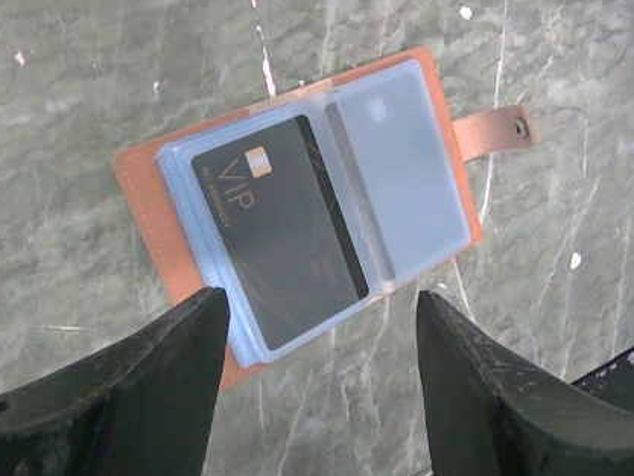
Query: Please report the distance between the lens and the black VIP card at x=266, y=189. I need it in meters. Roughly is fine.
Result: About 0.24 meters.
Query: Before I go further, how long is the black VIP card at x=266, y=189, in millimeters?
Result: Estimated 84 millimeters.
